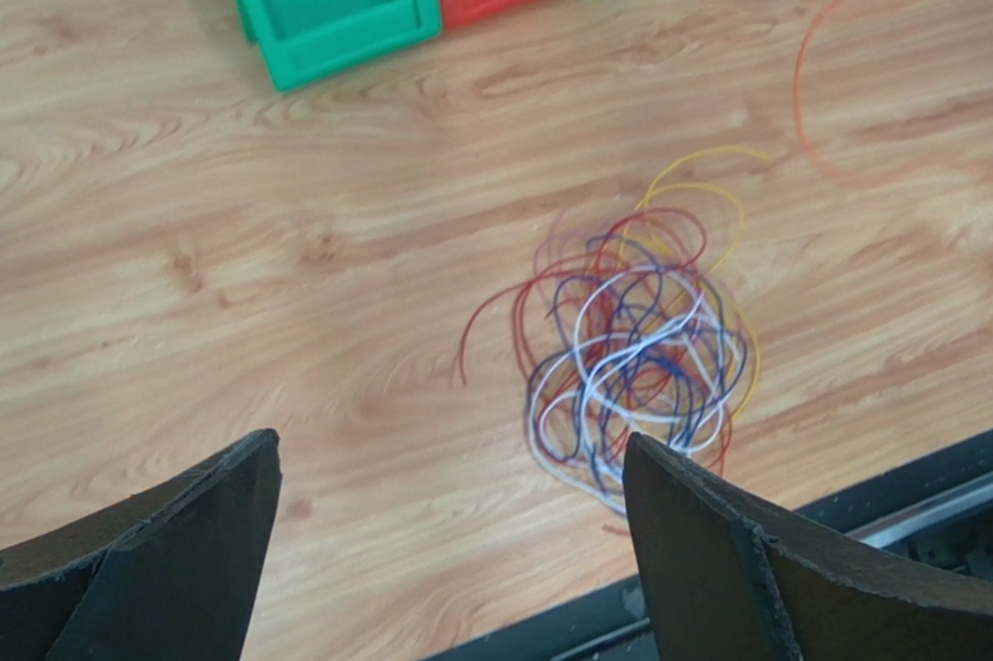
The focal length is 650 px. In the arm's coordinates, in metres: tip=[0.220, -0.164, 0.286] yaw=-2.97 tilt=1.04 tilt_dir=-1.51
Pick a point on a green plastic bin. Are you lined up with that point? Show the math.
Green plastic bin: at (318, 36)
Going straight down, the gripper lands at: (378, 455)
Offset right in the image ≈ -0.048 m
Offset up in the image ≈ 0.258 m
Image right, in the arm's axes = (cos(yaw), sin(yaw)) = (cos(-2.97), sin(-2.97)) = (-0.985, -0.171)
Image up, in the arm's axes = (-sin(yaw), cos(yaw)) = (0.171, -0.985)
Move = offset right * image right + offset up * image up = -0.048 * (-0.985, -0.171) + 0.258 * (0.171, -0.985) = (0.091, -0.246) m
New position = tip + move = (0.220, -0.164) + (0.091, -0.246) = (0.311, -0.410) m
Length of the move = sqrt(0.091^2 + (-0.246)^2) = 0.262 m
Lined up (within 0.02 m)? 0.262 >= 0.02, so no
